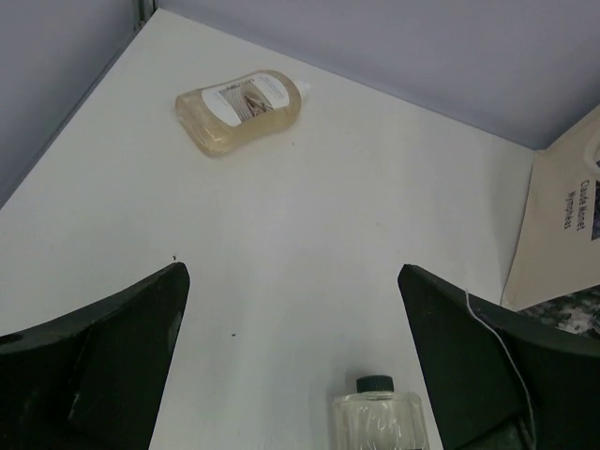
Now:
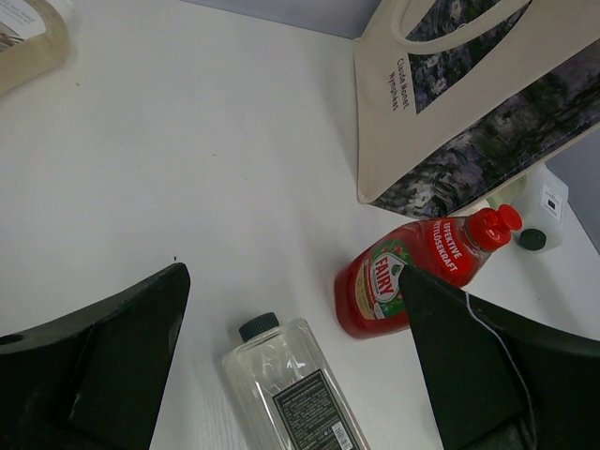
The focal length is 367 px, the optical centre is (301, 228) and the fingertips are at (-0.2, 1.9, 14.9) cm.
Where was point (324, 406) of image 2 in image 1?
out of view
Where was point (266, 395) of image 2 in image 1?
[363, 448]
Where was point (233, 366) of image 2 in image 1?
[342, 409]
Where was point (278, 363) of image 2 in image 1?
[382, 424]
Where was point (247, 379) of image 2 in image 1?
[350, 425]
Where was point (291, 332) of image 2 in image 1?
[401, 402]
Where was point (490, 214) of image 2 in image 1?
out of view
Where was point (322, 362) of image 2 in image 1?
[423, 443]
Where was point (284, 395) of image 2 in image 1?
out of view
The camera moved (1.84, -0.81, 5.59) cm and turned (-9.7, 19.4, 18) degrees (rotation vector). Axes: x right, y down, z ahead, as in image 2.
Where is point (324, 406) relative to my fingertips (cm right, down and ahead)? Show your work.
In image 1: out of view, so can't triangulate
Depth by eye: about 30.0 cm
Right of the camera: about 1.9 cm
Down from the camera: about 14.7 cm
Offset = (right, down, depth) - fingertips = (1.9, 14.7, 30.0) - (-0.2, 1.9, 14.9) = (2.1, 12.8, 15.1) cm
Would closing now pinch that exact spot? no
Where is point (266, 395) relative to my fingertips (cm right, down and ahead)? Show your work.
In image 1: (363, 448)
Lens distortion: small
Without the rotation = (363, 448) rotated by (9.7, -19.4, -18) degrees = (289, 359)
Shift in y = 359 - 395 = -36 px
Pixels from centre = 359 - 228 = 131 px
Depth = (focal length * move down - pixels from centre * move ahead) / shift = (367 * (-0.81) - 131 * 5.59) / (-36) = (-297.27 - 732.29) / (-36) = -1029.56 / (-36) = 28.6 cm
Right of the camera = (x - centre x) * depth / focal length = (266 - 301) * 28.6 / 367 = -2.7 cm
Down from the camera = (y - centre y) * depth / focal length = (395 - 228) * 28.6 / 367 = 13.0 cm
Offset = (right, down, depth) - fingertips = (-2.7, 13.0, 28.6) - (-0.2, 1.9, 14.9) = (-2.5, 11.1, 13.7) cm
Would closing now pinch that exact spot? no
